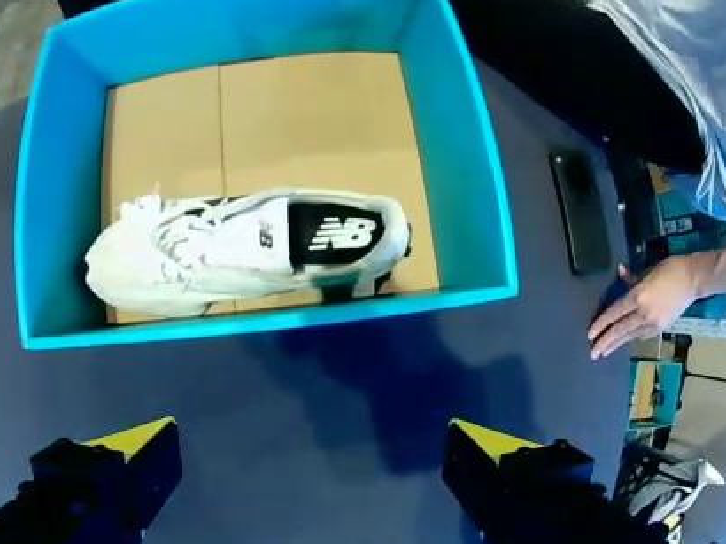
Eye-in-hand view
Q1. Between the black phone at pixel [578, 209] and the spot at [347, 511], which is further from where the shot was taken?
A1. The black phone at pixel [578, 209]

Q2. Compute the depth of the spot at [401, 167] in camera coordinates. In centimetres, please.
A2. About 38.8 centimeters

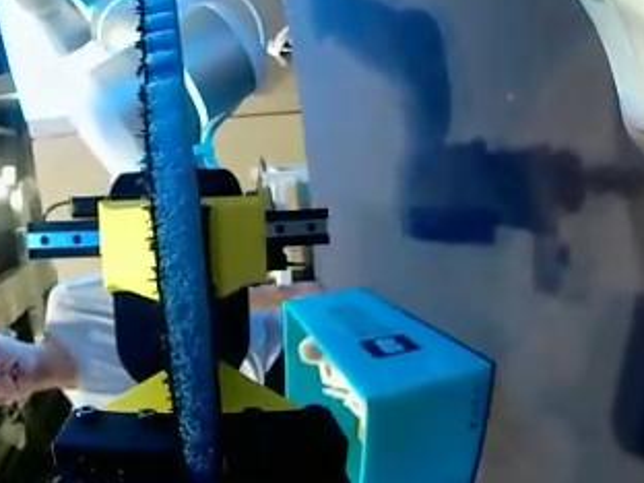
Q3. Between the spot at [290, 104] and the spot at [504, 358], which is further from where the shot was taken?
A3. The spot at [290, 104]

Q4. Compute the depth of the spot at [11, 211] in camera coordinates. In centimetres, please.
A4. About 457.0 centimeters

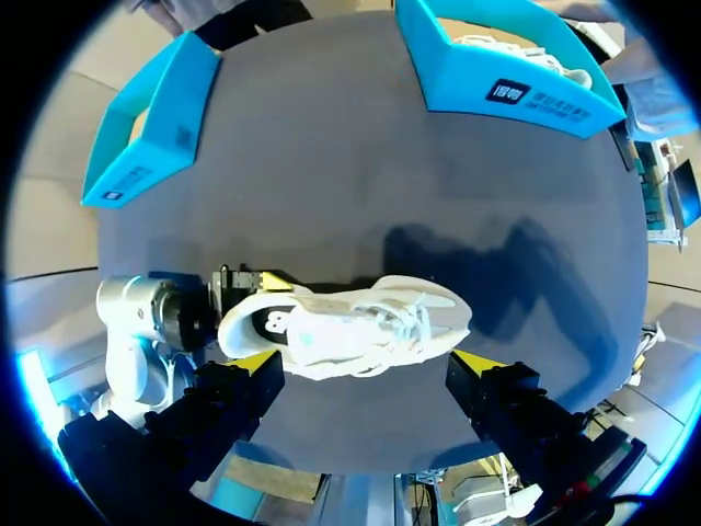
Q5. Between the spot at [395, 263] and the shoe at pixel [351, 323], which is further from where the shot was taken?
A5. The spot at [395, 263]

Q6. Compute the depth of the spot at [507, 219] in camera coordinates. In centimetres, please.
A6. About 28.0 centimeters

